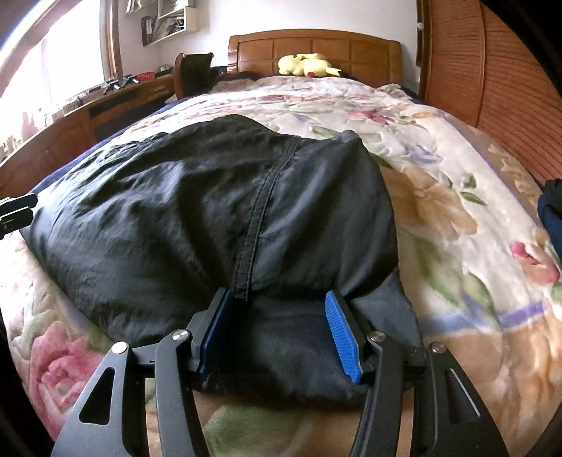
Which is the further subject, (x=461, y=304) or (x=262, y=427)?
(x=461, y=304)

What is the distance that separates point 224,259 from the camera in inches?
5.29

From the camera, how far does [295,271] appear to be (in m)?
0.127

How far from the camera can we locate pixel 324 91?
1.086 meters

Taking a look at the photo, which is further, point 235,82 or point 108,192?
point 235,82

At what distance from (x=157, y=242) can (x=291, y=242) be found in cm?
8.6

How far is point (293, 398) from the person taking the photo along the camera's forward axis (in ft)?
0.305

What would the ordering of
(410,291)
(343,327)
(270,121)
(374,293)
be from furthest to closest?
(270,121), (410,291), (374,293), (343,327)

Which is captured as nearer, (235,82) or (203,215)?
(203,215)

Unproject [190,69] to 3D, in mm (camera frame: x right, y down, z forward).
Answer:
(-571, -1107, 1025)

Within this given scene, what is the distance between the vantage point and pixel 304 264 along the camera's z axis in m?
0.129

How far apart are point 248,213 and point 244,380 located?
103 millimetres

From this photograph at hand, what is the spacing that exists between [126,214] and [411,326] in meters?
0.201

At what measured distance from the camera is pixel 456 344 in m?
0.120

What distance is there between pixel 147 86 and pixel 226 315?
6.159ft

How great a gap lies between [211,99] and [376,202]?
3.879ft

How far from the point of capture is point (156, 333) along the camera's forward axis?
103 millimetres

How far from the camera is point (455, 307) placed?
145mm

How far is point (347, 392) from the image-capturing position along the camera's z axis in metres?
0.089

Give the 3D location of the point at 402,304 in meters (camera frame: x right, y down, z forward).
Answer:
(0.068, 0.033, 0.112)

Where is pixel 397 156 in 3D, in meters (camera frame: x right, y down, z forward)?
(0.234, -0.179, 0.392)

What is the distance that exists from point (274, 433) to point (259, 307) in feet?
0.238

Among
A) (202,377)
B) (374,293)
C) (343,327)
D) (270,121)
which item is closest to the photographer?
(202,377)
